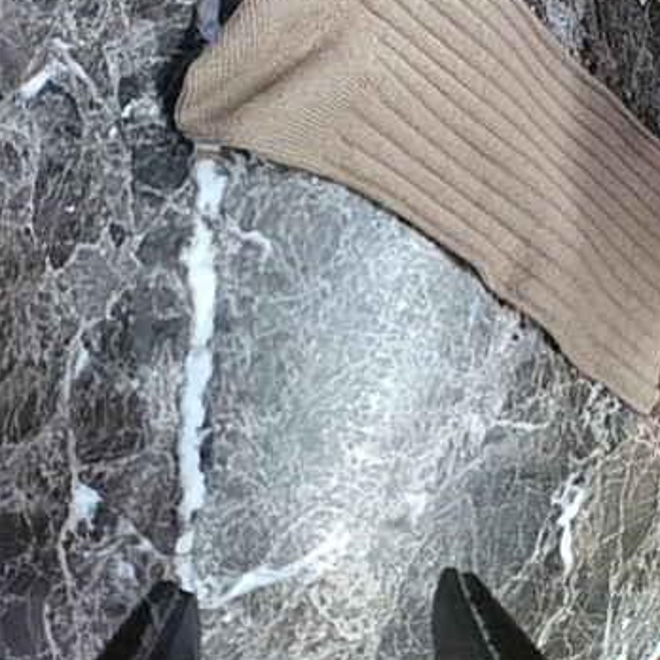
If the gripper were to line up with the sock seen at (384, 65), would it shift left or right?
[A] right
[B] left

[A]

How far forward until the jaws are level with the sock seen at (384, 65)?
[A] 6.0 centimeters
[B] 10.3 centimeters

[B]

